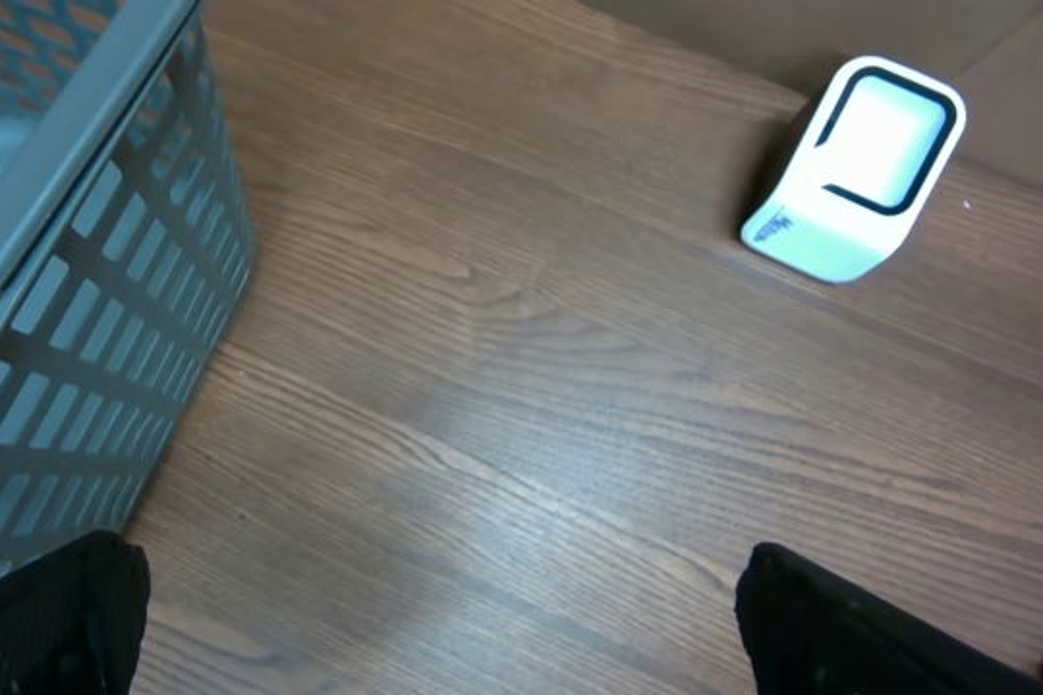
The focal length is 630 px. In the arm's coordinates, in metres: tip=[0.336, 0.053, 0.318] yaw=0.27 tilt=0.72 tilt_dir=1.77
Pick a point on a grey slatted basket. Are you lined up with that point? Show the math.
Grey slatted basket: at (37, 244)
Where the gripper would land if lowered vertically: (400, 529)
Error right in the image ≈ -0.101 m
Error up in the image ≈ 0.075 m
Image right, in the arm's axes = (cos(yaw), sin(yaw)) = (cos(0.27), sin(0.27)) = (0.964, 0.267)
Image up, in the arm's axes = (-sin(yaw), cos(yaw)) = (-0.267, 0.964)
Move = error right × image right + error up × image up = -0.101 × (0.964, 0.267) + 0.075 × (-0.267, 0.964) = (-0.117, 0.045) m
Target = tip + move = (0.336, 0.053) + (-0.117, 0.045) = (0.219, 0.098) m
Distance to move = √((-0.117)² + 0.045²) = 0.125 m
Lined up (within 0.02 m)? 0.125 ≥ 0.02, so no
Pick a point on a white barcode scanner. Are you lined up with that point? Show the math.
White barcode scanner: at (835, 215)
Where the gripper would land if lowered vertically: (400, 529)
Error right in the image ≈ 0.279 m
Error up in the image ≈ 0.203 m
Image right, in the arm's axes = (cos(yaw), sin(yaw)) = (cos(0.27), sin(0.27)) = (0.964, 0.267)
Image up, in the arm's axes = (-sin(yaw), cos(yaw)) = (-0.267, 0.964)
Move = error right × image right + error up × image up = 0.279 × (0.964, 0.267) + 0.203 × (-0.267, 0.964) = (0.215, 0.270) m
Target = tip + move = (0.336, 0.053) + (0.215, 0.270) = (0.551, 0.323) m
Distance to move = √(0.215² + 0.270²) = 0.345 m
Lined up (within 0.02 m)? 0.345 ≥ 0.02, so no
